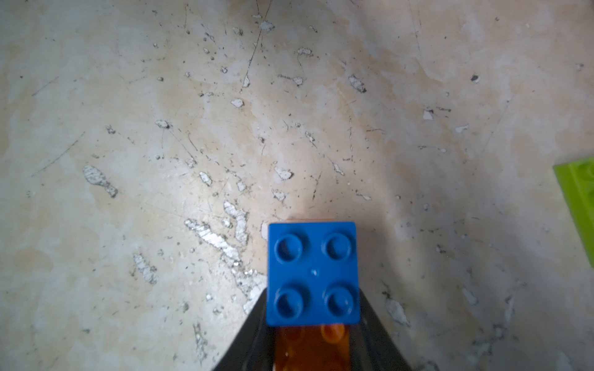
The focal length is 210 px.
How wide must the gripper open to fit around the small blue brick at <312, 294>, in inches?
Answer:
My estimate is 1.1 inches.
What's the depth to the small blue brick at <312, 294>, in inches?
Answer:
Maybe 2.6 inches.
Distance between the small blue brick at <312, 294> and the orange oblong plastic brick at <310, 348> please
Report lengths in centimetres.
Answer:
Just about 2.1 centimetres.
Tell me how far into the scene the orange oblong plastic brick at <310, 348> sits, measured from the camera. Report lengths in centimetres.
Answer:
Its depth is about 7.1 centimetres.
